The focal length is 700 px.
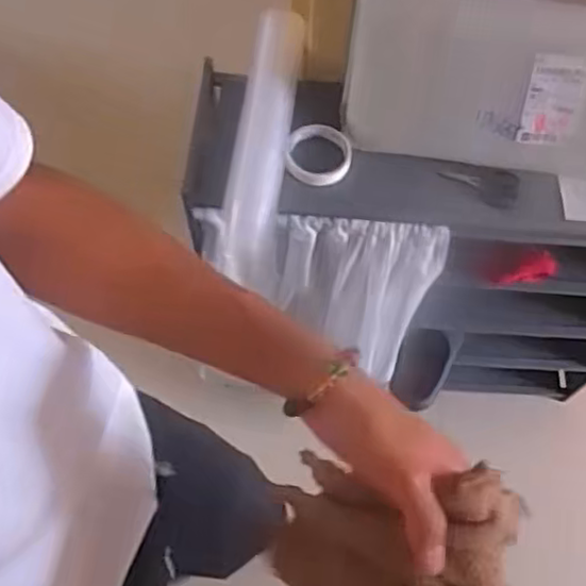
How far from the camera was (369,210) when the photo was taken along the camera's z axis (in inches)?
36.32

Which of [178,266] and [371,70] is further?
[371,70]

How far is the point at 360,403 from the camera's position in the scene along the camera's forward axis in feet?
1.35

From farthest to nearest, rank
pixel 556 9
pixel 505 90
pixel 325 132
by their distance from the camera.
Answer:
1. pixel 325 132
2. pixel 505 90
3. pixel 556 9

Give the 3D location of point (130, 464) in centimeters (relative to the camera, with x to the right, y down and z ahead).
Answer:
(-12.5, 13.3, 57.0)

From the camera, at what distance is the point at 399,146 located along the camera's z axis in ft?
3.15

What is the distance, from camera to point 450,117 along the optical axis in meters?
0.92

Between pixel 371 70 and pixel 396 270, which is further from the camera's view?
pixel 396 270

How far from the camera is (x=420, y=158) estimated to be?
37.85 inches

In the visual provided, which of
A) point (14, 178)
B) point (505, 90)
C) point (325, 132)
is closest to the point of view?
point (14, 178)

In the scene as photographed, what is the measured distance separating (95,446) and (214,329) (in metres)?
0.17

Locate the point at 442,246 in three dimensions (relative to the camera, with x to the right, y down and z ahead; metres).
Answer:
(0.210, -0.066, 0.956)

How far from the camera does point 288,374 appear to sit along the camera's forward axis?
1.396ft

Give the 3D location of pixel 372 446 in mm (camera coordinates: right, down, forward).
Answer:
(47, 88, 406)

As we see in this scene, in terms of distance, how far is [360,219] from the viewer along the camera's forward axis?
92.4 cm

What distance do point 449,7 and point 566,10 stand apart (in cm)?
13.8

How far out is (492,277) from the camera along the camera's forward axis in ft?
3.43

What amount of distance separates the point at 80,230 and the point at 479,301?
3.146 ft

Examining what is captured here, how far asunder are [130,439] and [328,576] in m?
0.20

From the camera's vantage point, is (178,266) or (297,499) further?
(297,499)

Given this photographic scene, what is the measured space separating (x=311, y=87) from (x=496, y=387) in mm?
848

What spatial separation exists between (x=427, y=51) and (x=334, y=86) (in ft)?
0.59

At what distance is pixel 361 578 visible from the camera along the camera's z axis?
45.1cm
